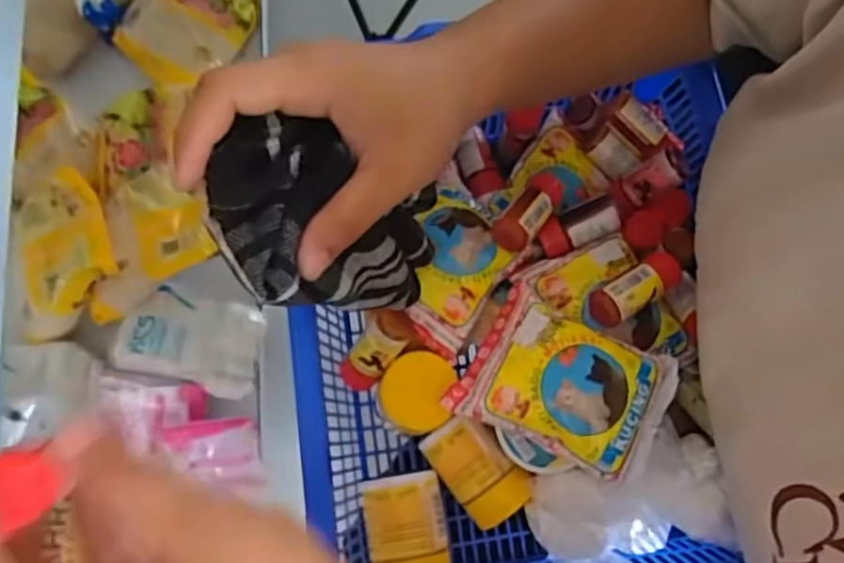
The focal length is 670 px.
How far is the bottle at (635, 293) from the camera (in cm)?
38.3
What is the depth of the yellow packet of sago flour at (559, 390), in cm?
36.2
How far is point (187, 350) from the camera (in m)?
0.762
